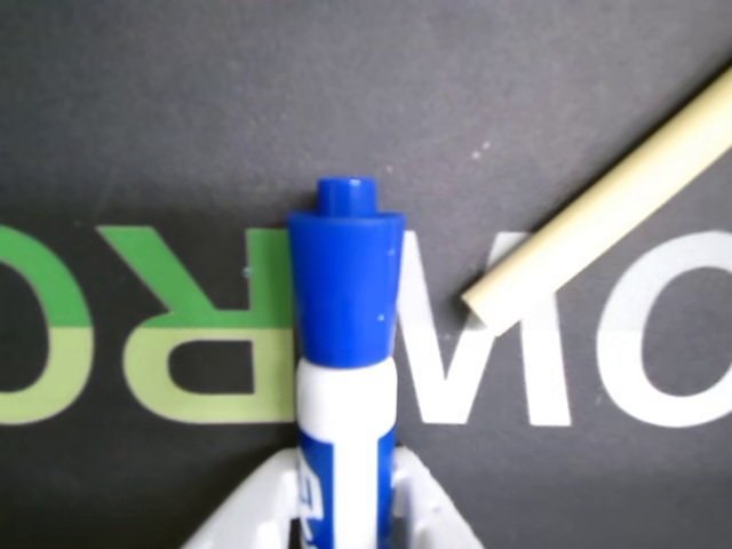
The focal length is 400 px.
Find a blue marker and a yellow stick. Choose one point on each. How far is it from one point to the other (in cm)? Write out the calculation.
Blue marker: pixel (344, 245), depth ≈ 5.3 cm
Yellow stick: pixel (694, 137), depth ≈ 6.0 cm
Gap across the image ≈ 5.6 cm
Depth gap = 6.0 - 5.3 = 0.7 cm
Total distance = √(gap across the image² + depth gap²) = √(5.6² + 0.7²) = 5.6 cm
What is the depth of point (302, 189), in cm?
6.9
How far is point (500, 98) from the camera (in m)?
0.067
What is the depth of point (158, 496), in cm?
8.4
